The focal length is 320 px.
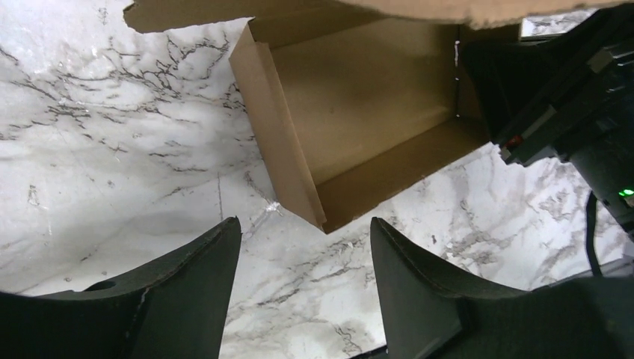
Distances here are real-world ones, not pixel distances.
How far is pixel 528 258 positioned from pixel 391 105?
29.7 cm

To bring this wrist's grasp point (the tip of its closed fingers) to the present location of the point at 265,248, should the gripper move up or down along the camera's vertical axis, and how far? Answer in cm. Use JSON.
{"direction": "down", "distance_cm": 2.3}

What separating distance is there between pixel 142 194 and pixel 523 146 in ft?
0.695

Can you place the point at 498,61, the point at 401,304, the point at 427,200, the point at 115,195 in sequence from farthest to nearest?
the point at 427,200
the point at 498,61
the point at 115,195
the point at 401,304

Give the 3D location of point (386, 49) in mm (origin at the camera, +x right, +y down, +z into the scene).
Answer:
(46, -93, 226)

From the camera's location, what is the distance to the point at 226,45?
0.173m

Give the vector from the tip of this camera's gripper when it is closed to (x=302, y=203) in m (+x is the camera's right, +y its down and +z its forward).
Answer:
(-0.002, -0.009, 0.019)

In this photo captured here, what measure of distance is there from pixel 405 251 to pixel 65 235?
156 mm

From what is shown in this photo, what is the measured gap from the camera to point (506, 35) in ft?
0.704

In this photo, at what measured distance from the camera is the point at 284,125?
146mm

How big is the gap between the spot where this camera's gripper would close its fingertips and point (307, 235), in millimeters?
75

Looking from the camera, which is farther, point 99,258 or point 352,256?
point 352,256

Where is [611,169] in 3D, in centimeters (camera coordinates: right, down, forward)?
(13.8, -0.7, 15.1)

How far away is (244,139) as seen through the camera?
18.8cm

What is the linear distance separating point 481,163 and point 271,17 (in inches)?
9.80

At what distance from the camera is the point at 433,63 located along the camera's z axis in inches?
9.83

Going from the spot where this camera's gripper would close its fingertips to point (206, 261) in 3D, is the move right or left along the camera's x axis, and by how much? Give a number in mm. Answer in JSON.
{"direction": "left", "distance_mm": 29}

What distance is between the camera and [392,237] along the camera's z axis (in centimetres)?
11.6

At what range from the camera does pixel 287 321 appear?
22.6cm

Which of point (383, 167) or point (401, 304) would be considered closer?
point (401, 304)

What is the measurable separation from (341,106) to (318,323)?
0.158 metres

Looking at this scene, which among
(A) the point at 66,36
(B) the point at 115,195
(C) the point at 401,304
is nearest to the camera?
(C) the point at 401,304

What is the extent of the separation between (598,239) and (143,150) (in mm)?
638

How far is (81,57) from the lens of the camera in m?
0.143

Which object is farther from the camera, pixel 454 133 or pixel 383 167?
pixel 454 133

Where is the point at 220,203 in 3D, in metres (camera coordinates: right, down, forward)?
(-0.057, 0.012, 0.187)

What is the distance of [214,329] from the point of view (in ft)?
0.367
